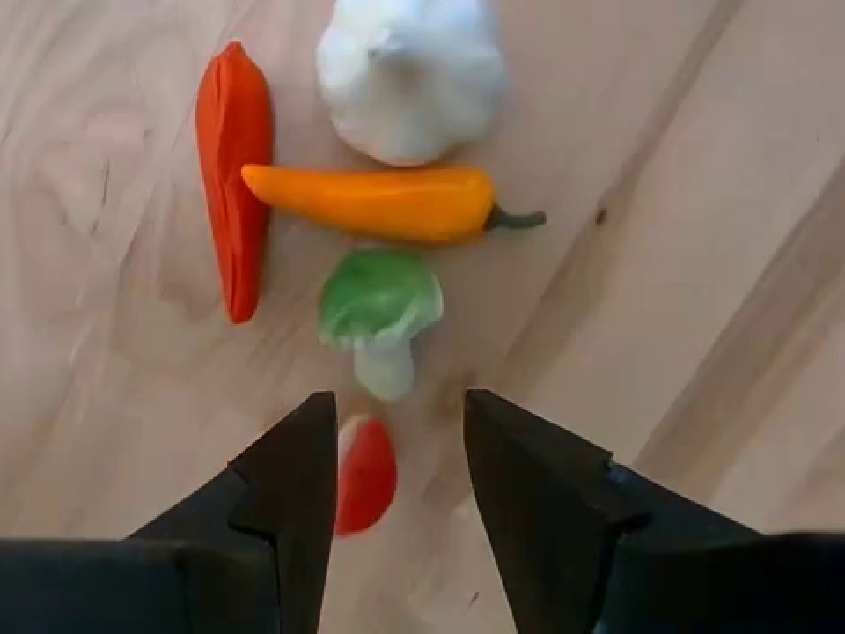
To face the orange pepper at <377, 201> head-on, the hand should translate 0 cm left and 4 cm up.
The lateral correction needed for the red pepper at <236, 173> is to the left.
Measured along the approach axis, the fingertips are short of the orange pepper at <377, 201> by 2 cm.
The gripper is lined up with the garlic bulb at <412, 71> once it moves 0 cm right and 6 cm up.
The distance from the fingertips to the green sprout at <377, 309> is 2 cm.
To line the gripper up with the red pepper at <236, 173> in its own frame, it must move 4 cm up.
For the fingertips to be even with the garlic bulb at <412, 71>, the arm must advance 1 cm.
